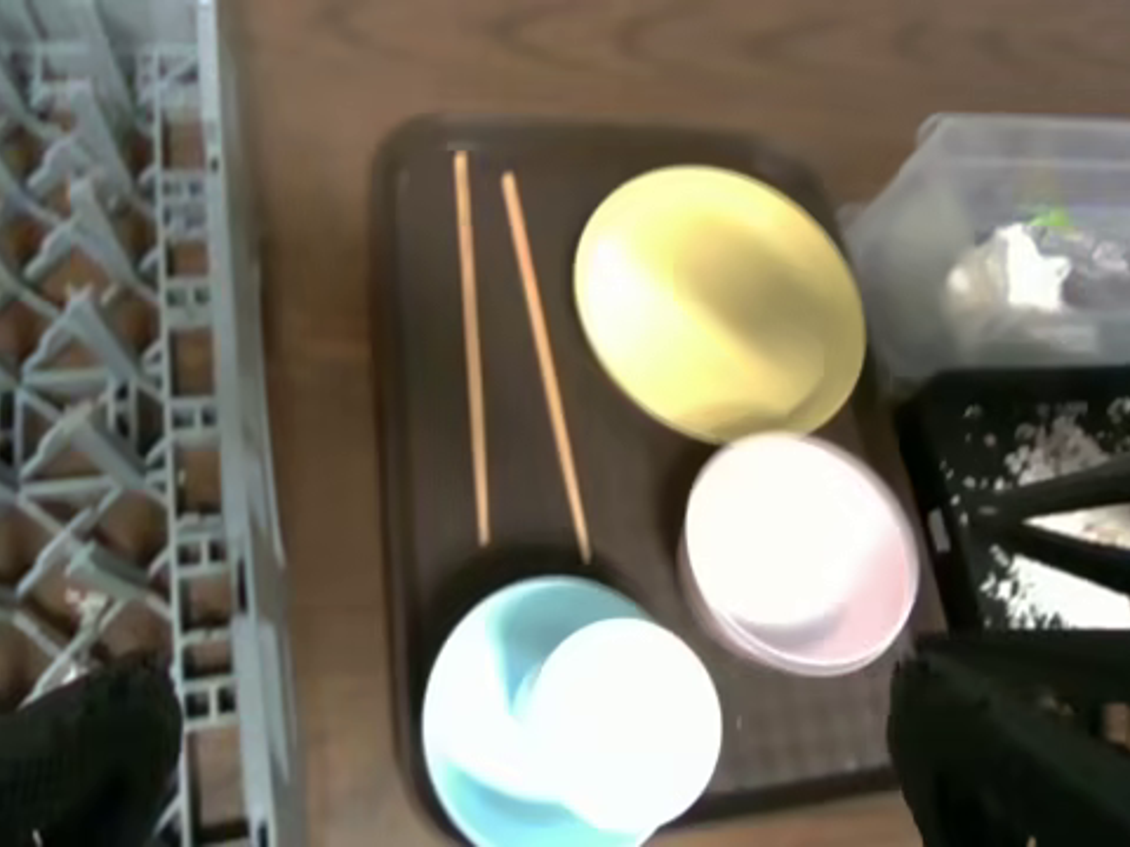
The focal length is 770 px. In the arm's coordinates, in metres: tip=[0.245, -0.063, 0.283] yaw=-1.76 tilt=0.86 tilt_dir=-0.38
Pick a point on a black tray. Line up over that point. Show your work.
Black tray: at (801, 751)
Spot straight below the gripper: (387, 717)
Error right in the image ≈ 0.213 m
Error up in the image ≈ -0.015 m
Image right, in the arm's axes = (cos(yaw), sin(yaw)) = (cos(-1.76), sin(-1.76)) = (-0.188, -0.982)
Image up, in the arm's axes = (-sin(yaw), cos(yaw)) = (0.982, -0.188)
Move = error right × image right + error up × image up = 0.213 × (-0.188, -0.982) + (-0.015) × (0.982, -0.188) = (-0.055, -0.206) m
Target = tip + move = (0.245, -0.063) + (-0.055, -0.206) = (0.190, -0.269) m
Length of the move = √((-0.055)² + (-0.206)²) = 0.213 m
Lined up before the move (within 0.02 m)? 0.213 ≥ 0.02, so no
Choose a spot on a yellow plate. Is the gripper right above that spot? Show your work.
Yellow plate: at (719, 307)
Spot straight below the gripper: (387, 717)
Error right in the image ≈ 0.184 m
Error up in the image ≈ 0.238 m
Image right, in the arm's axes = (cos(yaw), sin(yaw)) = (cos(-1.76), sin(-1.76)) = (-0.188, -0.982)
Image up, in the arm's axes = (-sin(yaw), cos(yaw)) = (0.982, -0.188)
Move = error right × image right + error up × image up = 0.184 × (-0.188, -0.982) + 0.238 × (0.982, -0.188) = (0.199, -0.225) m
Target = tip + move = (0.245, -0.063) + (0.199, -0.225) = (0.444, -0.288) m
Length of the move = √(0.199² + (-0.225)²) = 0.300 m
Lined up (within 0.02 m)? 0.300 ≥ 0.02, so no
